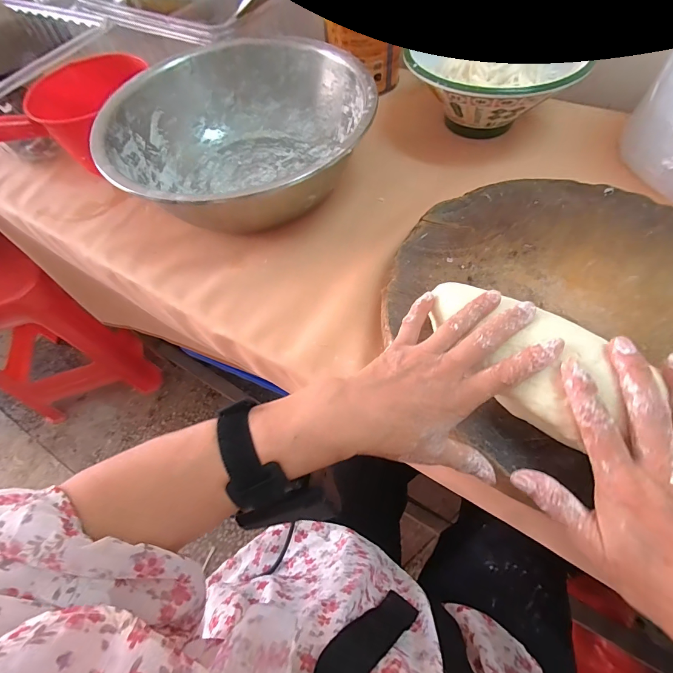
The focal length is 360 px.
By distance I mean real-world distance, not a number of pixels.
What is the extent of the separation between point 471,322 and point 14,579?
0.296 metres

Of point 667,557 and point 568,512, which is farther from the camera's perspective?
point 568,512

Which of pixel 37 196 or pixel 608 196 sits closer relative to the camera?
pixel 608 196

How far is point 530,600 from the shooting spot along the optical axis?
409 millimetres

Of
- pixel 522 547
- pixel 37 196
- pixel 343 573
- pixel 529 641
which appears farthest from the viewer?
pixel 37 196

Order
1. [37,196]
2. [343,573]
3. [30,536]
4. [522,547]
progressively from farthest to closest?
[37,196]
[522,547]
[343,573]
[30,536]

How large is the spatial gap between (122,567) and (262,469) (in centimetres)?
8.4

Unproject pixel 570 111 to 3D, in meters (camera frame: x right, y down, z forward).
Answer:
(0.352, -0.338, 0.534)

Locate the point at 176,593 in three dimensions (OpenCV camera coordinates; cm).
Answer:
(-9.6, 15.3, 21.2)

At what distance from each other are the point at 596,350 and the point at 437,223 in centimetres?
21.7

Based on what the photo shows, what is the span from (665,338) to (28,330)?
1523mm

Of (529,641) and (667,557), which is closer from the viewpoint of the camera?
(667,557)

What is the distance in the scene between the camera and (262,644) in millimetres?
173

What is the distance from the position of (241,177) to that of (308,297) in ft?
0.818

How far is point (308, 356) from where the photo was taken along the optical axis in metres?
0.371

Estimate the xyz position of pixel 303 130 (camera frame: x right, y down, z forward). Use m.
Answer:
(-0.053, -0.331, 0.570)

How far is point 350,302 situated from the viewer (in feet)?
1.304

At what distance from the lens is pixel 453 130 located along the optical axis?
1.817ft

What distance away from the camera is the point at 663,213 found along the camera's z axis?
377mm

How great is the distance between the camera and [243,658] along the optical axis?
16.4 centimetres

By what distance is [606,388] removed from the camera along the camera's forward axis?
0.761 ft

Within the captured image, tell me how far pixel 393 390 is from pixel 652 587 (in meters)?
0.171

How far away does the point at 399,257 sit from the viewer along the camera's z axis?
1.248 ft
